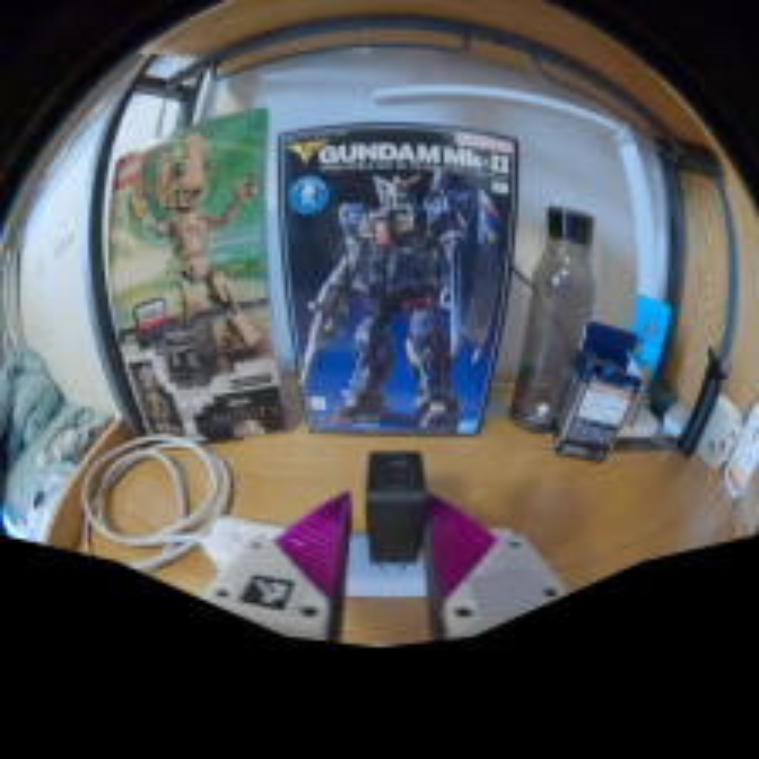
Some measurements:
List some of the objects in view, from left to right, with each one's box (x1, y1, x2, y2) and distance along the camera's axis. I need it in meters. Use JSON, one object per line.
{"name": "white cable", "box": [81, 434, 230, 573], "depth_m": 0.160}
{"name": "Gundam model box", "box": [108, 108, 285, 440], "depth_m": 0.224}
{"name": "white power strip", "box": [203, 518, 427, 596], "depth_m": 0.172}
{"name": "Gundam model box", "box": [281, 125, 518, 434], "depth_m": 0.212}
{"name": "clear water bottle", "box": [508, 207, 596, 434], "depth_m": 0.237}
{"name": "small dark blue box", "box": [556, 322, 640, 464], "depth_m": 0.228}

